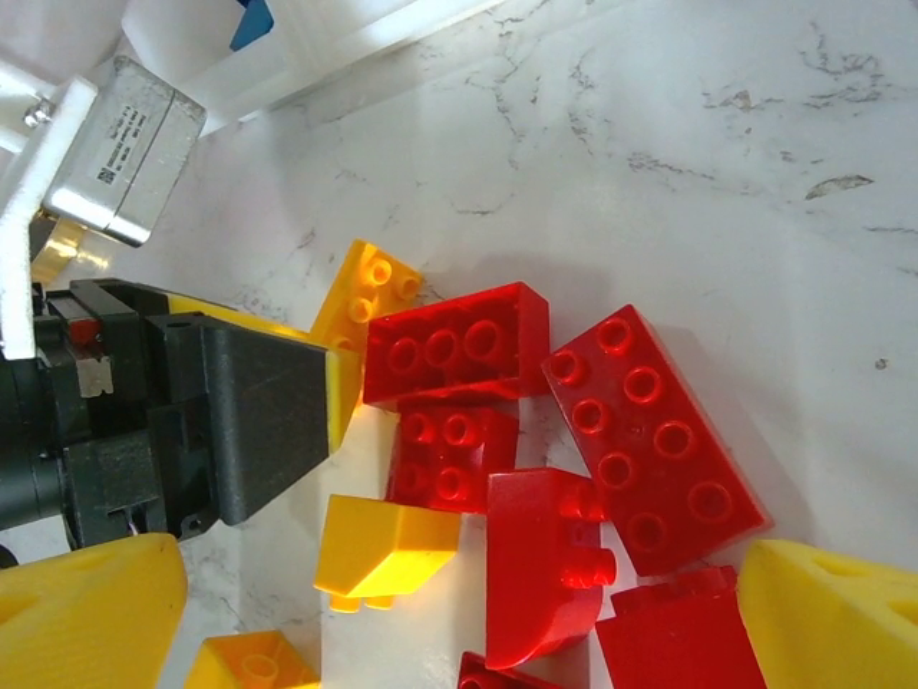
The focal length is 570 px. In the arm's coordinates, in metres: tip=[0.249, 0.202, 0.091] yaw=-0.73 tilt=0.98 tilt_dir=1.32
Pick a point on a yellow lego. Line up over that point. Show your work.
Yellow lego: at (383, 549)
Going straight down, the gripper lands at: (597, 573)
Offset right in the picture ~ -0.060 m
Offset up in the picture ~ 0.008 m
Picture right, in the arm's axes = (cos(yaw), sin(yaw)) = (cos(-0.73), sin(-0.73)) = (0.745, -0.667)
Picture up, in the arm's axes = (-sin(yaw), cos(yaw)) = (0.667, 0.745)
Move = offset right * picture right + offset up * picture up = -0.060 * (0.745, -0.667) + 0.008 * (0.667, 0.745) = (-0.039, 0.046) m
Target = tip + move = (0.249, 0.202) + (-0.039, 0.046) = (0.210, 0.248) m
Length of the move = sqrt((-0.039)**2 + 0.046**2) = 0.060 m
Lined up before the move (within 0.02 m)? 0.060 >= 0.02, so no
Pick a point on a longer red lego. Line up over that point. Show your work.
Longer red lego: at (677, 498)
Going straight down, the gripper lands at: (597, 573)
Offset right in the picture ~ 0.021 m
Offset up in the picture ~ 0.017 m
Picture right, in the arm's axes = (cos(yaw), sin(yaw)) = (cos(-0.73), sin(-0.73)) = (0.745, -0.667)
Picture up, in the arm's axes = (-sin(yaw), cos(yaw)) = (0.667, 0.745)
Move = offset right * picture right + offset up * picture up = 0.021 * (0.745, -0.667) + 0.017 * (0.667, 0.745) = (0.027, -0.001) m
Target = tip + move = (0.249, 0.202) + (0.027, -0.001) = (0.276, 0.201) m
Length of the move = sqrt(0.027**2 + (-0.001)**2) = 0.027 m
Lined up before the move (within 0.02 m)? 0.027 >= 0.02, so no
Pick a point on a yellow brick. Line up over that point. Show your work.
Yellow brick: at (247, 661)
Going straight down, the gripper lands at: (597, 573)
Offset right in the picture ~ -0.132 m
Offset up in the picture ~ -0.028 m
Picture right, in the arm's axes = (cos(yaw), sin(yaw)) = (cos(-0.73), sin(-0.73)) = (0.745, -0.667)
Picture up, in the arm's axes = (-sin(yaw), cos(yaw)) = (0.667, 0.745)
Move = offset right * picture right + offset up * picture up = -0.132 * (0.745, -0.667) + (-0.028) * (0.667, 0.745) = (-0.117, 0.067) m
Target = tip + move = (0.249, 0.202) + (-0.117, 0.067) = (0.132, 0.269) m
Length of the move = sqrt((-0.117)**2 + 0.067**2) = 0.135 m
Lined up before the move (within 0.02 m)? 0.135 >= 0.02, so no
